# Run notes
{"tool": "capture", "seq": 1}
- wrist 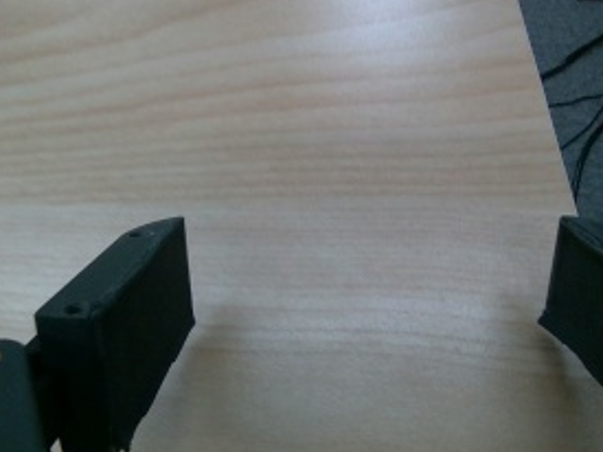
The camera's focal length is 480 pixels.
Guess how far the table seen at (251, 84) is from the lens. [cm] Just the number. 14.5
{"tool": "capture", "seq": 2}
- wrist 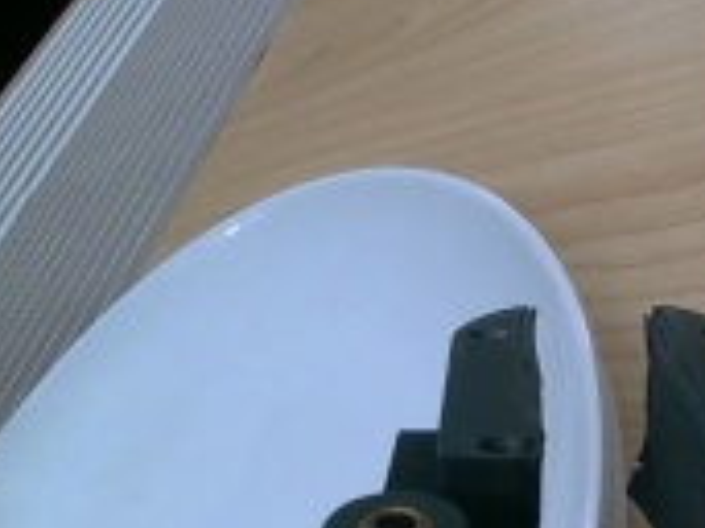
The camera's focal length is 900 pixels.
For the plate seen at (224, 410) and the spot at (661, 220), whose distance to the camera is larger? plate seen at (224, 410)
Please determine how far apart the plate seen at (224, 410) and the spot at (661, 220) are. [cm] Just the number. 12.3
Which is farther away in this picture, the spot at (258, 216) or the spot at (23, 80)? spot at (23, 80)
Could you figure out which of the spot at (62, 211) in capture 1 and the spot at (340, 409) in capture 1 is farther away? spot at (62, 211) in capture 1
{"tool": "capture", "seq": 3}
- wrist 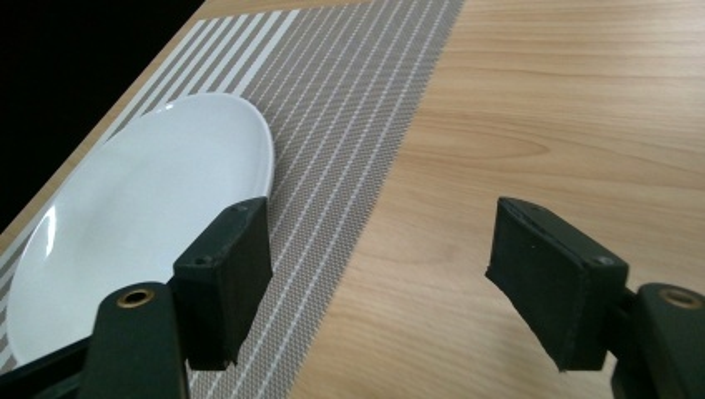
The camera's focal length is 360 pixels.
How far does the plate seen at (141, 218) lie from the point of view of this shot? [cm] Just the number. 25.4
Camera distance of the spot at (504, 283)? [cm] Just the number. 9.4
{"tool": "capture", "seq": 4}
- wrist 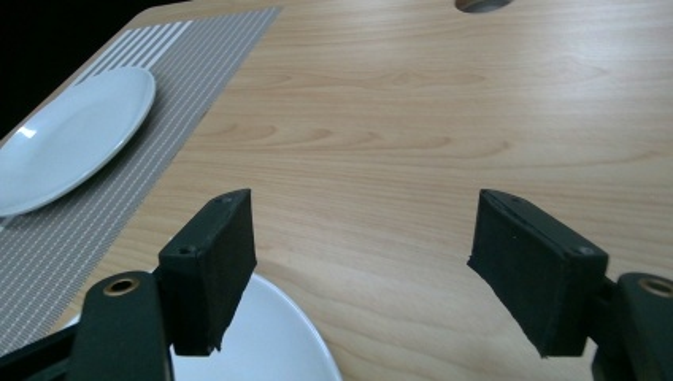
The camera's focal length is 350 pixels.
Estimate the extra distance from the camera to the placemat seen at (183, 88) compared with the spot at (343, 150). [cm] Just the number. 12.7
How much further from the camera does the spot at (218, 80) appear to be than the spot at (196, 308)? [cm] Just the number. 28.2
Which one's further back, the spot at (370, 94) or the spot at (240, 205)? spot at (370, 94)
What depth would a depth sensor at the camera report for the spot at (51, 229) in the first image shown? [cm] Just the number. 12.7
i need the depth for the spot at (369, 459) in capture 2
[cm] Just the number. 20.2
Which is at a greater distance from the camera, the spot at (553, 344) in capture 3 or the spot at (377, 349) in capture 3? spot at (377, 349) in capture 3
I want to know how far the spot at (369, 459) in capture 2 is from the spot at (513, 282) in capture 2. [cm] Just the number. 5.4
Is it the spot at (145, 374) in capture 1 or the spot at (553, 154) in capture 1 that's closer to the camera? spot at (145, 374) in capture 1
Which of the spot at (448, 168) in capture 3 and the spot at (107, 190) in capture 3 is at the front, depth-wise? spot at (448, 168) in capture 3
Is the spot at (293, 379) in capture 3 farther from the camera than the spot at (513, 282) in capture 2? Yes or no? No
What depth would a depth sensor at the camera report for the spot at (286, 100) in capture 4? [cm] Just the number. 29.2
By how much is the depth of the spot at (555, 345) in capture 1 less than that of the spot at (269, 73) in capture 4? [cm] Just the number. 22.6
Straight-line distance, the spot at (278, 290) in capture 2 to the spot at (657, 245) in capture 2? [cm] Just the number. 10.1
